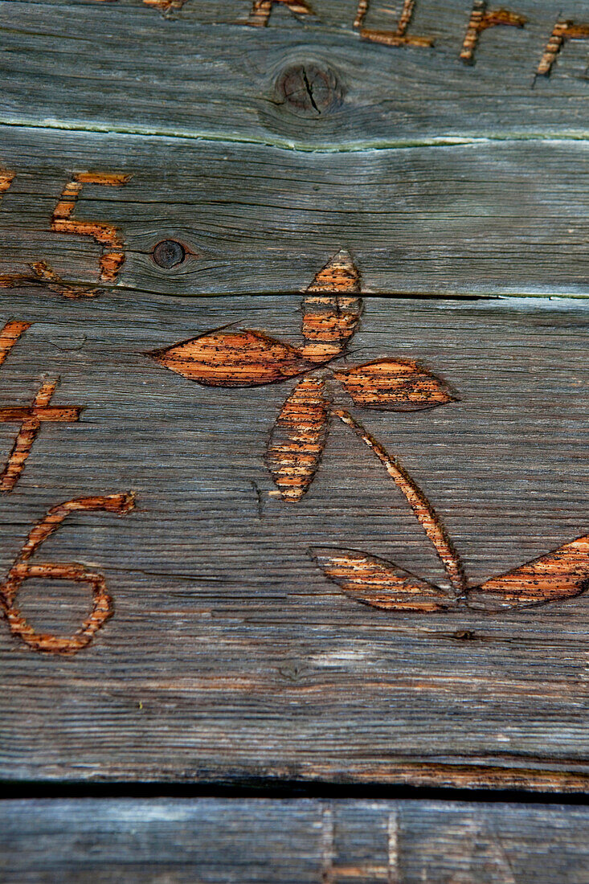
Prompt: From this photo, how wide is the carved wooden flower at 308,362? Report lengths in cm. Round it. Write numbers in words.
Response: ten centimetres

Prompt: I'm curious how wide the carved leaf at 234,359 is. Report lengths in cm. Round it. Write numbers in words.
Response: two centimetres

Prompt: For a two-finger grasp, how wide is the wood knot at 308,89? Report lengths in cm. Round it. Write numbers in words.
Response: three centimetres

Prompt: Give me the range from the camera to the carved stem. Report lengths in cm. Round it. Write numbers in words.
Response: twenty-eight centimetres

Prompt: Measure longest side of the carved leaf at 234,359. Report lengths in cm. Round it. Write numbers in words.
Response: six centimetres

